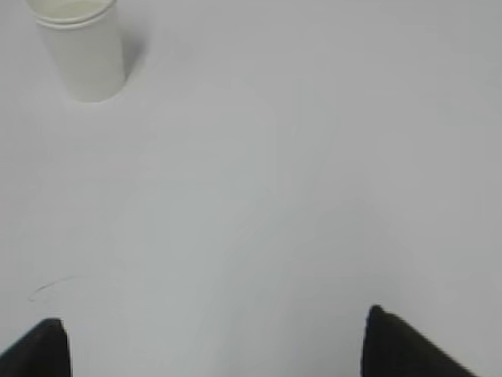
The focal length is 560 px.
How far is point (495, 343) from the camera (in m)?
0.35
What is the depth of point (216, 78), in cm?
50.1
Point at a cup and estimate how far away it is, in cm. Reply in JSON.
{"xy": [77, 43], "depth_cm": 44.1}
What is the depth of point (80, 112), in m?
0.49
